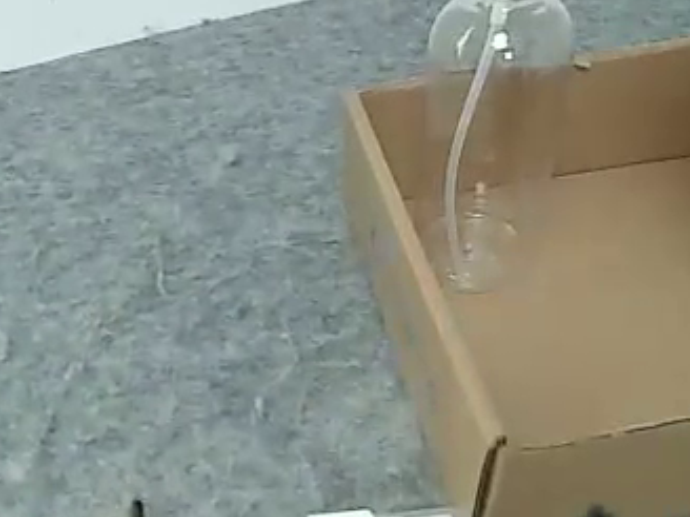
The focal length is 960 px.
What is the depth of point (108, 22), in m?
0.496
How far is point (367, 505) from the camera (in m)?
0.303
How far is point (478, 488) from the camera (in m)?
0.260
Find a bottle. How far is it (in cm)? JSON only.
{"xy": [499, 40], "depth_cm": 29.8}
